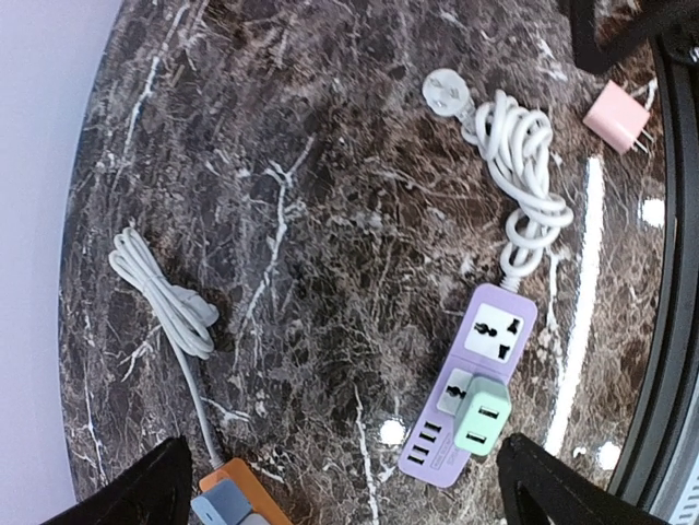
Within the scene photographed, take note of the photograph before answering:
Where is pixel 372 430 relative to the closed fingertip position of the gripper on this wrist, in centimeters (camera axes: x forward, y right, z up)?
(20.5, 2.5, -8.7)

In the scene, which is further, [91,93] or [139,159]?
[91,93]

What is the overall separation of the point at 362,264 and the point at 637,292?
0.23 m

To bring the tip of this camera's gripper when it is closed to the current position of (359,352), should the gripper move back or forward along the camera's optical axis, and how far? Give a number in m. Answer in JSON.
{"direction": "forward", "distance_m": 0.210}

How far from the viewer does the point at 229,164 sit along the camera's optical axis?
1.142ft

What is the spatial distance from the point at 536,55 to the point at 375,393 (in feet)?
1.05

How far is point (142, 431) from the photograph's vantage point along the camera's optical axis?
386 millimetres

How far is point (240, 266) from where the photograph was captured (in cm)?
34.1

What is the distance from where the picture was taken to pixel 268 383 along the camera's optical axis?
32.9 cm

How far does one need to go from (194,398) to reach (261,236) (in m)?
0.17

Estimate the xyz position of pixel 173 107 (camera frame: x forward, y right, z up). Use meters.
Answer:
(0.379, -0.193, 0.180)

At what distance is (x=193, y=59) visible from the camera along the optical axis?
37.3 cm

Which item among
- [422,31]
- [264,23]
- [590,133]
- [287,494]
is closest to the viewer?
[590,133]

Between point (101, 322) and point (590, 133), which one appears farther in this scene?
point (101, 322)

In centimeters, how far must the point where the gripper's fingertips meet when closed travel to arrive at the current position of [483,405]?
13.8

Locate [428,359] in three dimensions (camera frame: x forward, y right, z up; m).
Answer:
(0.285, 0.070, -0.075)

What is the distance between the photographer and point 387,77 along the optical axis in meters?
0.30

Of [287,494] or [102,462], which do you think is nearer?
[287,494]

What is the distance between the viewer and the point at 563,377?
24.9cm

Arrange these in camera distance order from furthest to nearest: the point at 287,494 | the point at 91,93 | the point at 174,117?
1. the point at 91,93
2. the point at 174,117
3. the point at 287,494

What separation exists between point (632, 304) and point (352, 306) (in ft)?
0.76

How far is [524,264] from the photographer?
241 millimetres

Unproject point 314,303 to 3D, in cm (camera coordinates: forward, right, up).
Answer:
(31.6, -2.2, -3.3)

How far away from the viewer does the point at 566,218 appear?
22.0cm

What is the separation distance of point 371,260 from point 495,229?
0.333 feet

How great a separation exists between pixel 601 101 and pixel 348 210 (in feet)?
0.74

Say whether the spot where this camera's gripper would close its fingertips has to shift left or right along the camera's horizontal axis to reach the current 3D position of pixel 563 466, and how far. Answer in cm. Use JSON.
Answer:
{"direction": "right", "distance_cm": 5.0}
